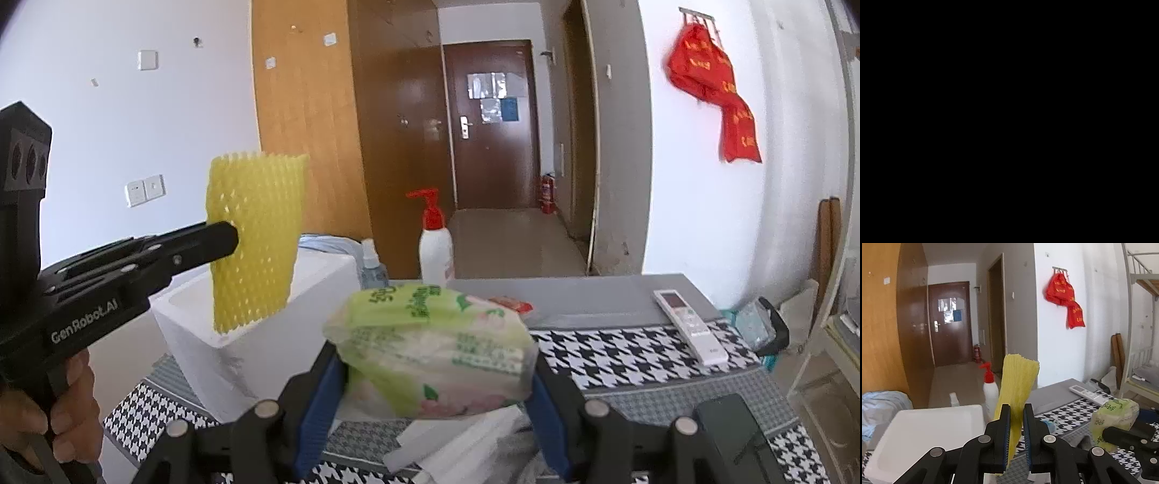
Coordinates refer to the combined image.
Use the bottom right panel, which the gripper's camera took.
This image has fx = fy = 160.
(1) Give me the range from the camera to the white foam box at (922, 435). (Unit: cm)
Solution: 22.2 centimeters
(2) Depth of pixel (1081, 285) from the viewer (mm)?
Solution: 1549 millimeters
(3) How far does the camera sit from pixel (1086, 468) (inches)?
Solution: 2.3 inches
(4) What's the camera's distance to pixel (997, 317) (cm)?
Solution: 277.0 centimeters
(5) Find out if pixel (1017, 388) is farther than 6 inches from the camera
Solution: Nope
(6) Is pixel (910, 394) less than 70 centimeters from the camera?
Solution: Nope
